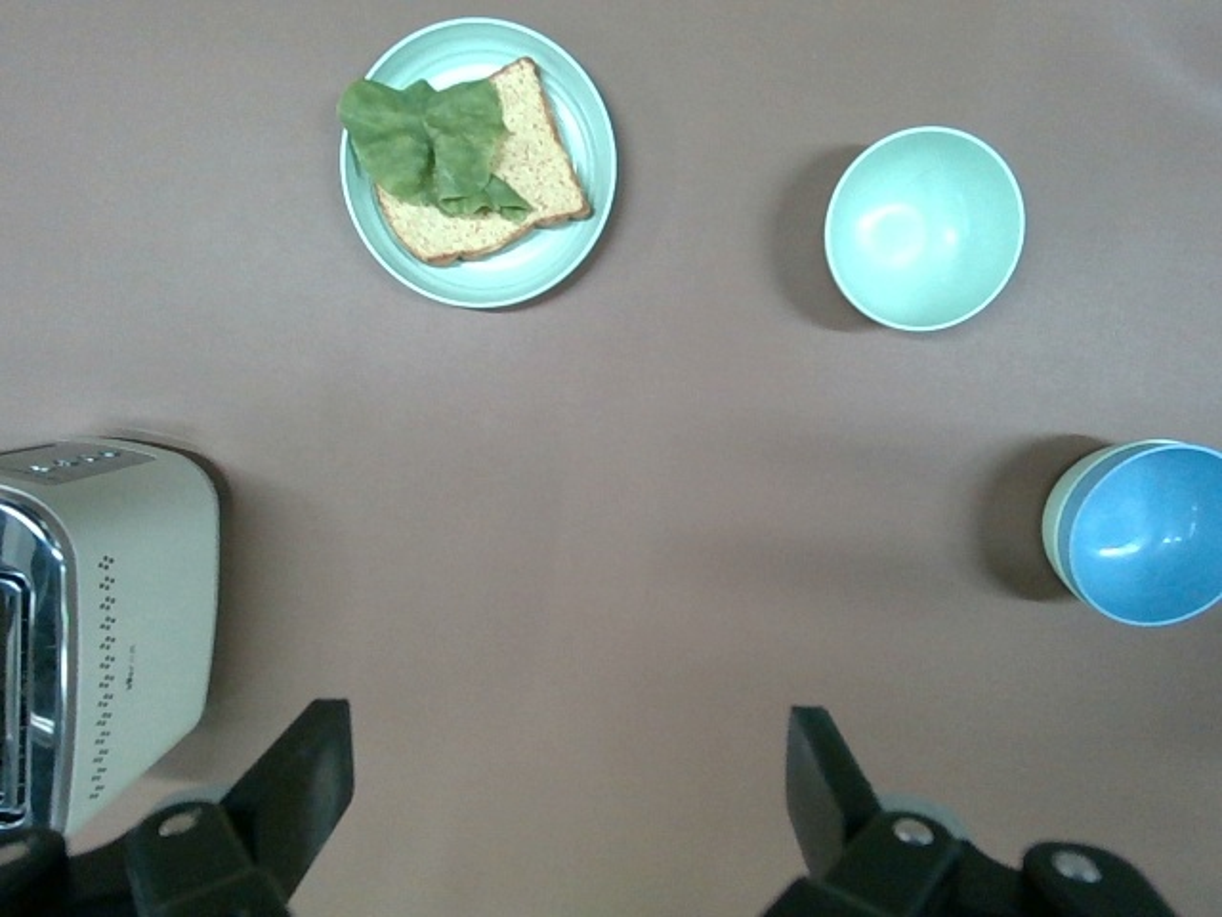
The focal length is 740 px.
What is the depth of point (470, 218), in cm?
53.1
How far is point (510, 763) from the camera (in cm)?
62.3
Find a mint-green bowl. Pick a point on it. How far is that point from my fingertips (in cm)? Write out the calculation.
Where the fingertips would meet: pixel (570, 746), depth ≈ 16.4 cm
Mint-green bowl: pixel (927, 218), depth ≈ 53.9 cm
Forward = object depth − fingertip depth = 53.9 − 16.4 = 37.5 cm
Right of the fingertips ≈ 23.8 cm
Down from the fingertips ≈ -24.4 cm
Total distance = √(forward² + right² + down²) = √(37.5² + 23.8² + (-24.4)²) = 50.7 cm
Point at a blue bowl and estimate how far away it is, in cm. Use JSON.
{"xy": [1135, 549], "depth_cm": 56.3}
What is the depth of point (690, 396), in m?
0.571
